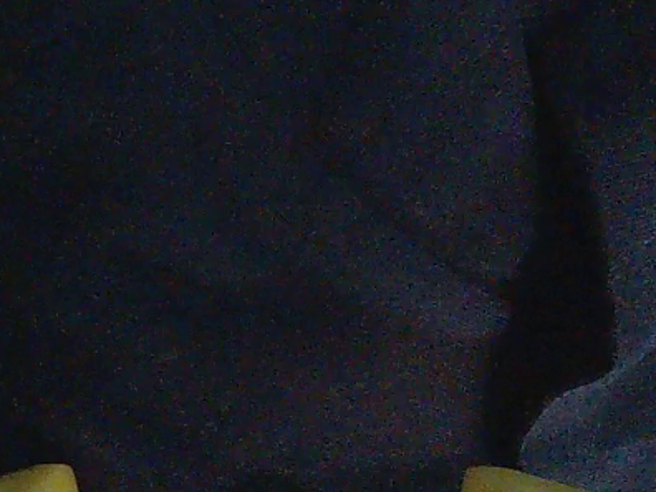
the point at (42, 108) camera depth ... 7.9 cm
depth reading for the point at (423, 207) ... 11.5 cm
depth to the point at (481, 491) ... 8.5 cm
line length the point at (481, 491) to the point at (423, 207) ... 4.9 cm
the point at (121, 327) depth estimate ... 8.9 cm
